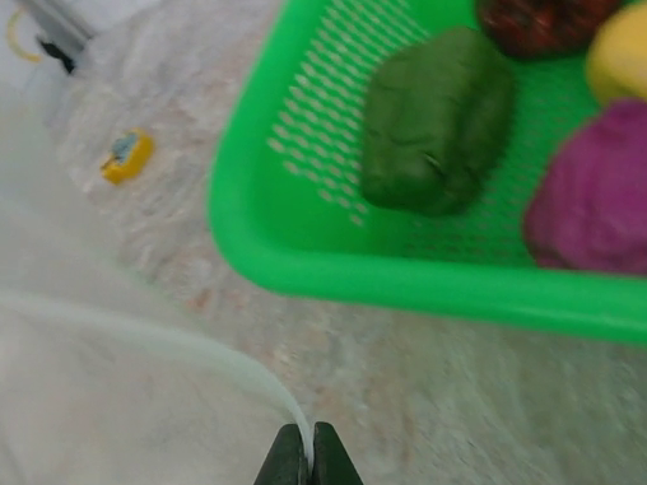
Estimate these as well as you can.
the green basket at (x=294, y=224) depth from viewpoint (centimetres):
22
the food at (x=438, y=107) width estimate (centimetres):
7
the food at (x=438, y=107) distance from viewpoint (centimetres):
21
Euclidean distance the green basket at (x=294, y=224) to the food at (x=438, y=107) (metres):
0.08
